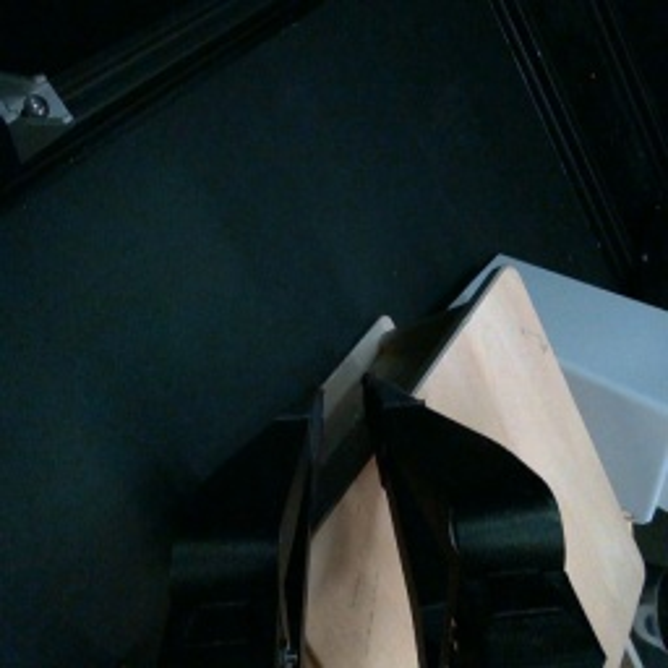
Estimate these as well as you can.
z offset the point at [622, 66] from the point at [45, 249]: 10.1 inches
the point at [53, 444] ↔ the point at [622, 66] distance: 22.2 inches
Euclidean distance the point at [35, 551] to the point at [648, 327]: 12.1 inches
